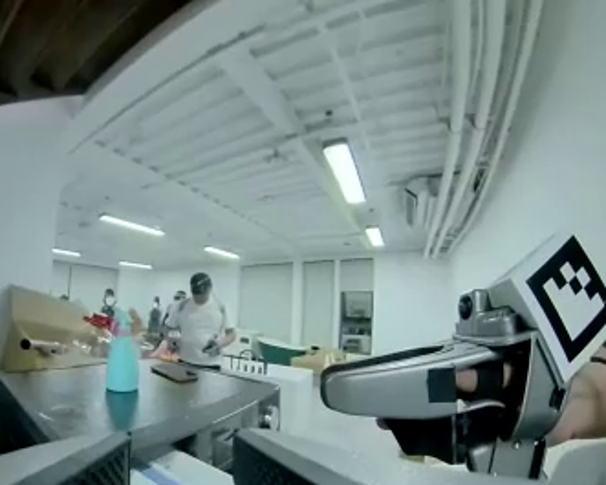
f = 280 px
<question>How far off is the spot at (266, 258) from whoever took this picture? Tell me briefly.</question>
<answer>Relative to the camera, the spot at (266, 258) sits at a depth of 5.93 metres.</answer>
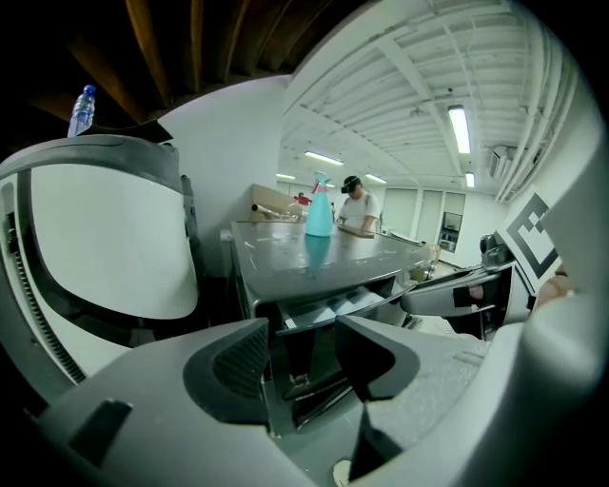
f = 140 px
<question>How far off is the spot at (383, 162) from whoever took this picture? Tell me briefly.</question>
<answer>Relative to the camera, the spot at (383, 162) sits at a depth of 3.39 metres.</answer>
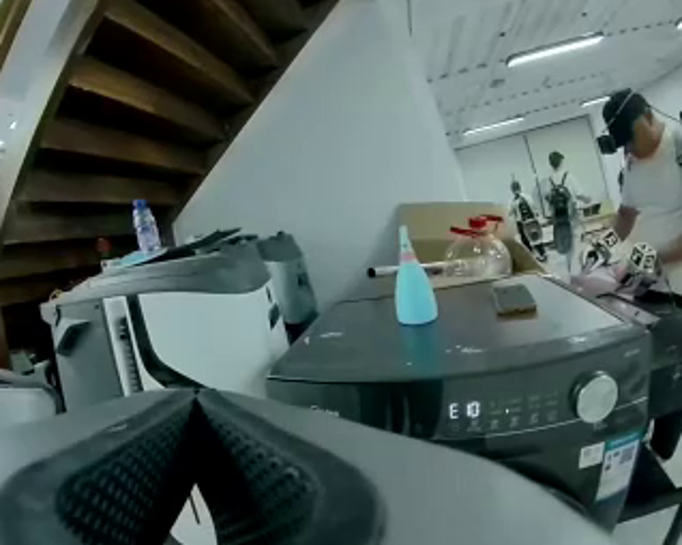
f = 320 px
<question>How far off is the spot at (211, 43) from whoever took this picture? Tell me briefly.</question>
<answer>Relative to the camera, the spot at (211, 43) sits at a depth of 1.27 metres.</answer>
